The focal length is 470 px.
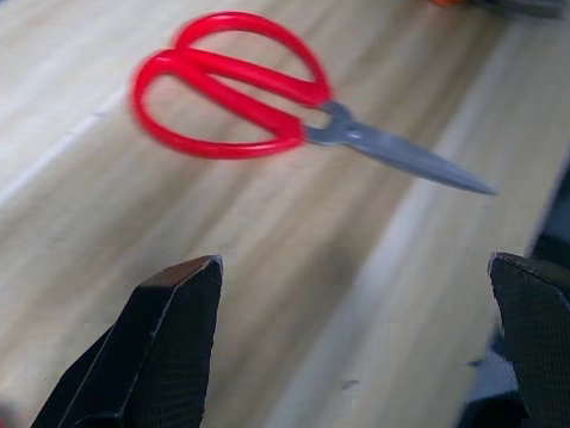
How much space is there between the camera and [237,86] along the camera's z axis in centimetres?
23.0

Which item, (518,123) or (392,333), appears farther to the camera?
(518,123)

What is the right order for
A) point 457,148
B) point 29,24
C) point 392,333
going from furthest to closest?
point 29,24 → point 457,148 → point 392,333

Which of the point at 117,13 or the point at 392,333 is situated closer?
the point at 392,333

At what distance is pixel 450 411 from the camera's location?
6.06 inches

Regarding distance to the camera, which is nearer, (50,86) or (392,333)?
(392,333)

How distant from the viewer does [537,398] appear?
3.11 inches

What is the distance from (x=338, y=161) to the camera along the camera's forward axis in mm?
208

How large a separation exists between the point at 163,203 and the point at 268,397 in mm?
89

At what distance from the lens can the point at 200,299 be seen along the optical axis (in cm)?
9.2

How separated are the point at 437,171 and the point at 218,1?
0.155 metres

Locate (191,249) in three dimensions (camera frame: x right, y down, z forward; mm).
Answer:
(-36, 14, 186)

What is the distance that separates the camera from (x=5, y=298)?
176mm

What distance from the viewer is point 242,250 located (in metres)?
0.186

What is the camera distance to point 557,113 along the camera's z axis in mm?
223

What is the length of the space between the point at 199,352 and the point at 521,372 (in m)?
0.062

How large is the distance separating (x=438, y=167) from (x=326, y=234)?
61 millimetres

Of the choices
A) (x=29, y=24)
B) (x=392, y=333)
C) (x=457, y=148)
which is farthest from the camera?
(x=29, y=24)

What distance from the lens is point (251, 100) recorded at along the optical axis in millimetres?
217

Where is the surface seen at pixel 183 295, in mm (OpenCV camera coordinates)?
(-17, 14, 82)

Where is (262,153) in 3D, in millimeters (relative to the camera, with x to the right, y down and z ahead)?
(-9, -26, 207)

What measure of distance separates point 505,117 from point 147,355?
0.210 m

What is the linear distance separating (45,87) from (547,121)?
24.1 centimetres
